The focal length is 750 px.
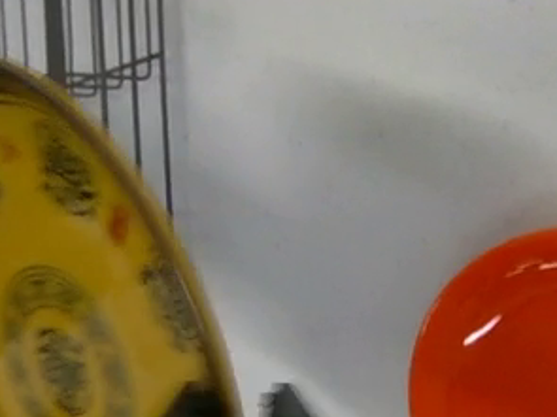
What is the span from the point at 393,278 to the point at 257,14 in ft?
0.55

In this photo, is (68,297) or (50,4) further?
(50,4)

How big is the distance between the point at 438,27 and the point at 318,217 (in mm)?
111

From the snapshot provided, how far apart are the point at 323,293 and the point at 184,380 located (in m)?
0.25

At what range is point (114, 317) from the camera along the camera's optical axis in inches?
6.52

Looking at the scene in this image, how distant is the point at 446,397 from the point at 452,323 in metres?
0.04

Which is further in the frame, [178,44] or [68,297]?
[178,44]

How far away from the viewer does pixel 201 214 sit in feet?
1.49

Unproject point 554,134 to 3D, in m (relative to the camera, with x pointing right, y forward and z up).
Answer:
(0.111, 0.310, 0.029)

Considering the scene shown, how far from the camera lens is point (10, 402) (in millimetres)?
202

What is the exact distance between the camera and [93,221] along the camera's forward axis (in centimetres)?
15.8

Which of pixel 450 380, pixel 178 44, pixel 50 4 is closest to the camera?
pixel 450 380

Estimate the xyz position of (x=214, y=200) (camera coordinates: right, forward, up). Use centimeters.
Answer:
(-3.9, 44.7, 0.4)

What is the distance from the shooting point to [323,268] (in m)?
0.39

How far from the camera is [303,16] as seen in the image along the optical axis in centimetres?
39.9

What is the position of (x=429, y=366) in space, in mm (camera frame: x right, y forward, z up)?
(68, 332, -71)

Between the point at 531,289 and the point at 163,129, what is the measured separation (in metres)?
0.26

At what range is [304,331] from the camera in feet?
1.31

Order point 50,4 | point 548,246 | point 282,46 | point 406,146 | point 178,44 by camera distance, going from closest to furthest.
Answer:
point 548,246
point 406,146
point 282,46
point 178,44
point 50,4

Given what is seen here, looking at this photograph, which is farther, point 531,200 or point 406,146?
point 406,146

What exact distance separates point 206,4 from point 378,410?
0.25m

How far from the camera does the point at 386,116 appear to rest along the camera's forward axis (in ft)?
1.20

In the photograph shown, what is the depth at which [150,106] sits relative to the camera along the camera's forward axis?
1.591 ft
